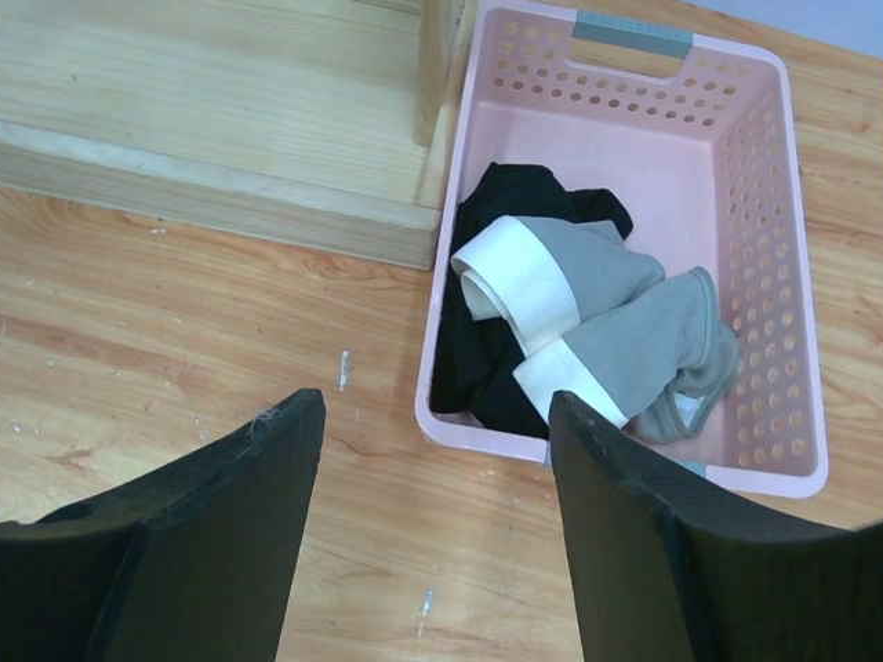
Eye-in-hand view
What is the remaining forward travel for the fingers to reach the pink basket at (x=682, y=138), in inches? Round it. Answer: ~13 in
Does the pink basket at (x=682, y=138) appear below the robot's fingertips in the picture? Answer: no
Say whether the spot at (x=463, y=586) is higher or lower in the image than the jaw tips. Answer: lower
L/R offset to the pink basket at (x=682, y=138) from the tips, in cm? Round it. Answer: 18 cm right
